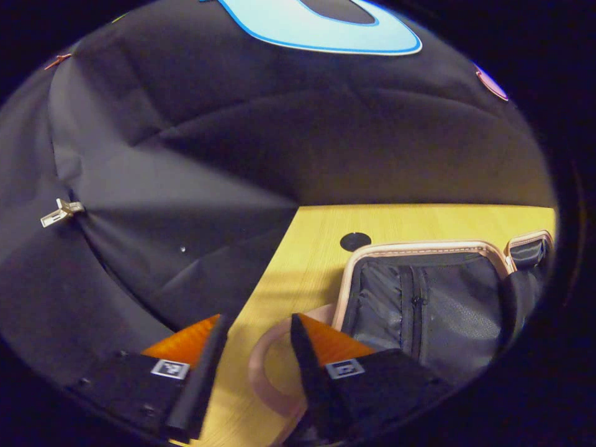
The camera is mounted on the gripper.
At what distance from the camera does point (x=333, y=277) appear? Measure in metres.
Around 0.264 metres
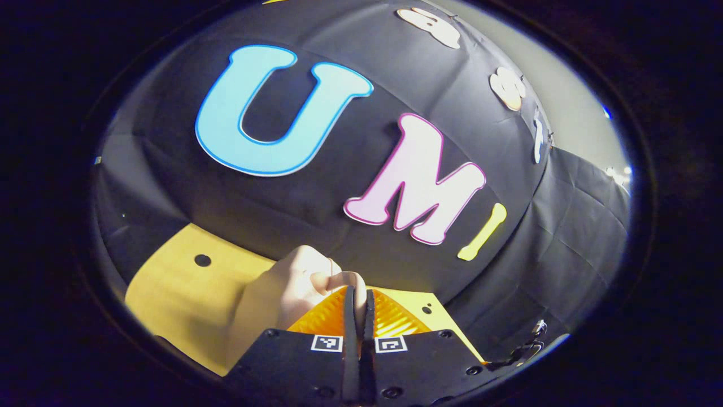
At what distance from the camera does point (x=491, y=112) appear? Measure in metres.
Around 0.367 metres
